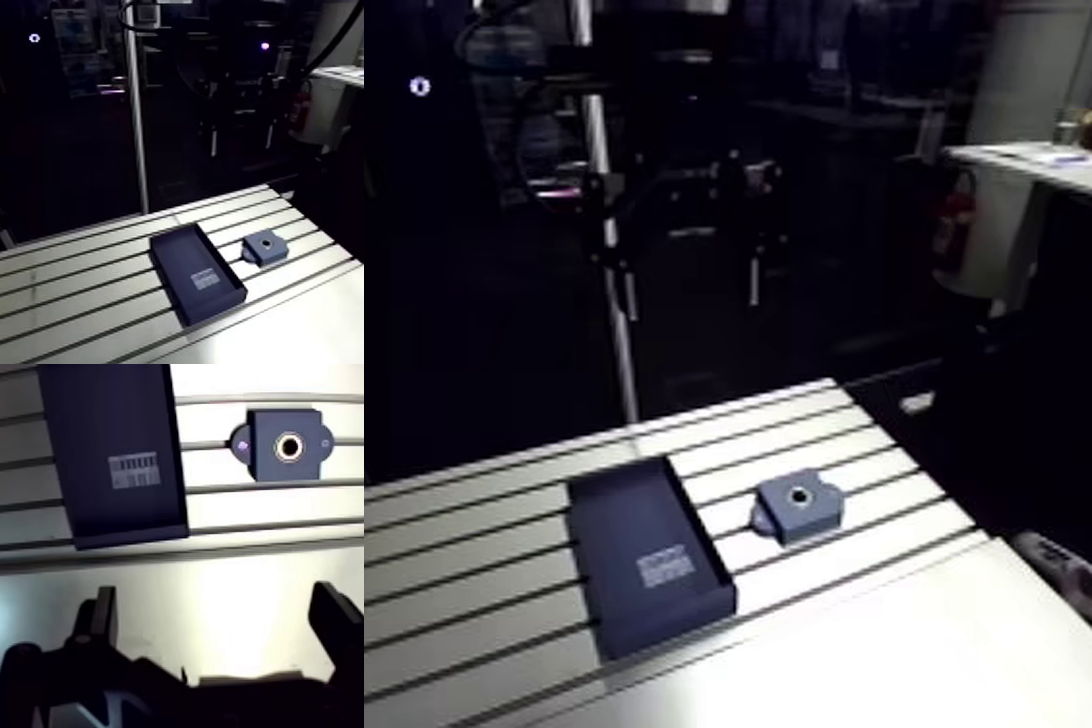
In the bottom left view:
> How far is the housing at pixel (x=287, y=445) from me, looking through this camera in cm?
40.5
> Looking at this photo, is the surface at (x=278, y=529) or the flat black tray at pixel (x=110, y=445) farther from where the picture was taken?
surface at (x=278, y=529)
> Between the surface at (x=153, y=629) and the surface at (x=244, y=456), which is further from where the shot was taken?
surface at (x=153, y=629)
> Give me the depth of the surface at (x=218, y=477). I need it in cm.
43.7
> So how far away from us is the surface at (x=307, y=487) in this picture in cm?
45.1
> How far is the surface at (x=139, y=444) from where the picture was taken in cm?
40.7
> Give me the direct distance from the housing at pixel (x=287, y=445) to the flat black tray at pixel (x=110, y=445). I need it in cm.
18.5
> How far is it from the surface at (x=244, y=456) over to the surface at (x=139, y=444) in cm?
11.0
